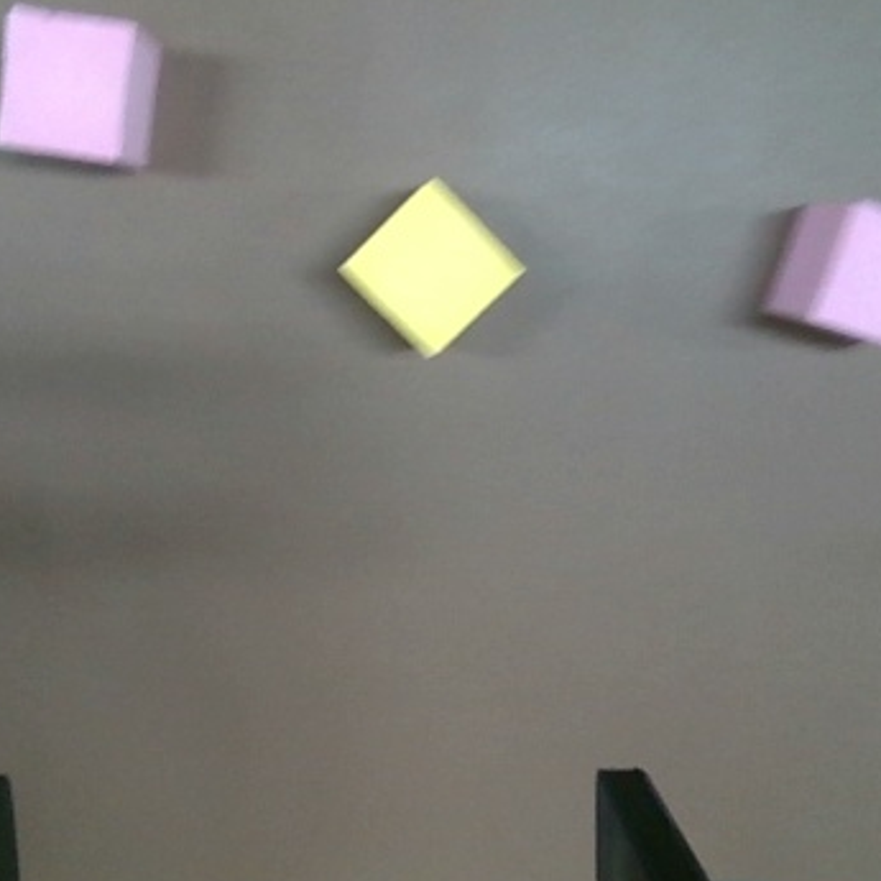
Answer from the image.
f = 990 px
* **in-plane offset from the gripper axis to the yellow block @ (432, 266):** 4.3 centimetres right; 9.9 centimetres up
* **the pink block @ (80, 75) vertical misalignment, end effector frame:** 18.9 centimetres up
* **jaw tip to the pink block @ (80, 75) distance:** 39.8 centimetres
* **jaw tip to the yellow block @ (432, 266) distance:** 34.7 centimetres
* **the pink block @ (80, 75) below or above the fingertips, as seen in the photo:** above
